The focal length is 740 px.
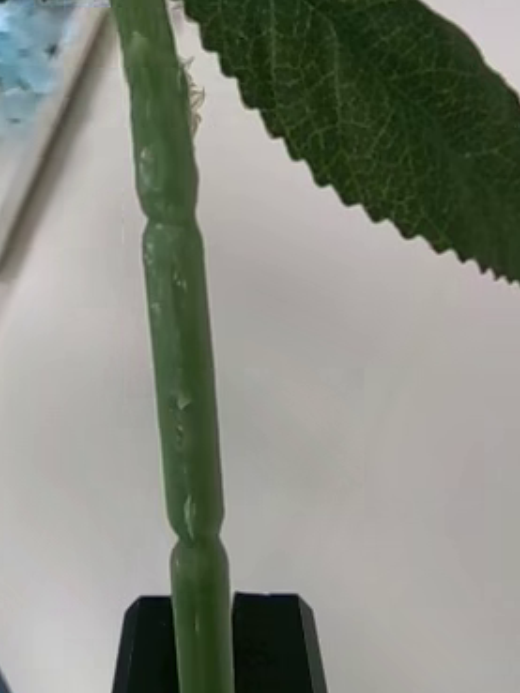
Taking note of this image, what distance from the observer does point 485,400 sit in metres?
0.336

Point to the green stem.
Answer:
(168, 211)

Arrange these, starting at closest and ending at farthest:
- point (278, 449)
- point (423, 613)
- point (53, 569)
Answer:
1. point (423, 613)
2. point (278, 449)
3. point (53, 569)

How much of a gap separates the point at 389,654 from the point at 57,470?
306 millimetres

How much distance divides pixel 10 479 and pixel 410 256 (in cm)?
39.7

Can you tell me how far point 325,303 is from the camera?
0.413 meters

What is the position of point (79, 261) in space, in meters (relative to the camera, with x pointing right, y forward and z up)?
(-0.153, 0.618, 0.072)

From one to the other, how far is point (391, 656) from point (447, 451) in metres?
0.091

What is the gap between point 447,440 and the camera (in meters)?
0.346

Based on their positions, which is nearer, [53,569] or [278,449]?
[278,449]

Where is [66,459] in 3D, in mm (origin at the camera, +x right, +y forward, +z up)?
(-145, 560, -84)

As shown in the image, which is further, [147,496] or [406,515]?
[147,496]

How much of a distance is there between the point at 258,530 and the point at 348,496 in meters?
0.063

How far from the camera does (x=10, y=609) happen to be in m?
0.566

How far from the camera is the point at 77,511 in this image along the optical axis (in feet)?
1.751

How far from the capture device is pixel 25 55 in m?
0.642

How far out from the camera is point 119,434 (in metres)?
0.521

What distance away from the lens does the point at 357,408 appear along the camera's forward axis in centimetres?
38.3
